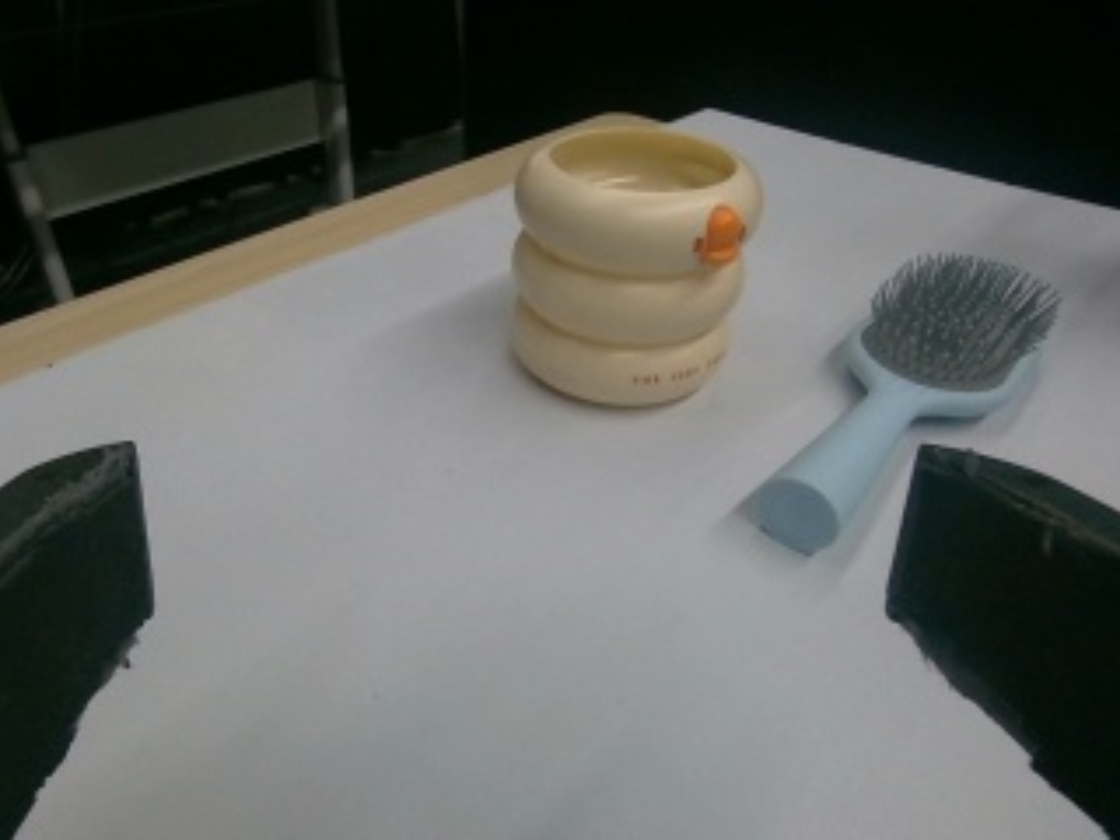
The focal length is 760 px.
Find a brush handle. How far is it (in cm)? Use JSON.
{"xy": [813, 491], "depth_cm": 26.4}
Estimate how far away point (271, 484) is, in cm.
31.0
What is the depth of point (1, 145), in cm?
139.3
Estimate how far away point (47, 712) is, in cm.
6.9
